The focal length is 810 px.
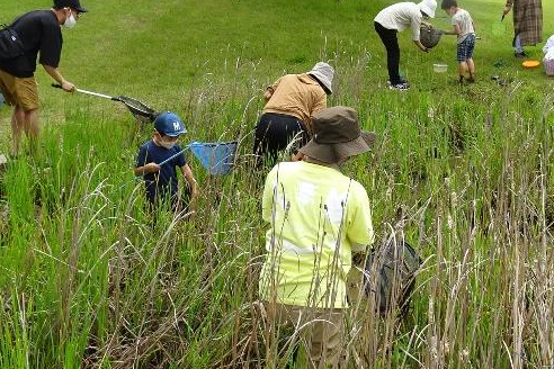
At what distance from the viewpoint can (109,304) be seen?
3742mm

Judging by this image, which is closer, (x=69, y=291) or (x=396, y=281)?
(x=396, y=281)

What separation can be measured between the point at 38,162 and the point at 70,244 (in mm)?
2400

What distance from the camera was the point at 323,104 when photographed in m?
5.93

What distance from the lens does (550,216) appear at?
6.13 meters

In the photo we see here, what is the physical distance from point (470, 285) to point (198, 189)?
1.85 meters

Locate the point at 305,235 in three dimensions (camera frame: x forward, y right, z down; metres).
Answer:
(3.25, 0.12, 0.20)

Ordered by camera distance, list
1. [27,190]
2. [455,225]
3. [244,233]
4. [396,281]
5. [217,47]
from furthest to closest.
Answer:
[217,47] > [27,190] > [244,233] > [455,225] > [396,281]

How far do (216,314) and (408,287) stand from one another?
92 cm

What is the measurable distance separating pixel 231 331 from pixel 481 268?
3.59 ft

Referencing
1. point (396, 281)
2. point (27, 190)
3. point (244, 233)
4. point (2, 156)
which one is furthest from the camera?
point (2, 156)

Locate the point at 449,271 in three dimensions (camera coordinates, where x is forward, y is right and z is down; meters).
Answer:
(2.68, 0.58, 0.29)

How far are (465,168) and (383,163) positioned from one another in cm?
68

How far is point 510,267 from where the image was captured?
3.08 meters

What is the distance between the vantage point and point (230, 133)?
270 inches

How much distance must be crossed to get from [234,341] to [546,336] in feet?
4.34

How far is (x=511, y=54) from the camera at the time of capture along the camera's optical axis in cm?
1146

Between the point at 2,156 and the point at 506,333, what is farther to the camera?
the point at 2,156

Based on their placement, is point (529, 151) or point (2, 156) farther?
point (2, 156)

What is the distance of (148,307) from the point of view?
3.80 m

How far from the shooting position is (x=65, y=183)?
582cm

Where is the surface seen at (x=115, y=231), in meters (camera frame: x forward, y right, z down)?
(4.03, -0.78, 0.23)

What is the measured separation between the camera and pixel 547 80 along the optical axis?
9.94 m
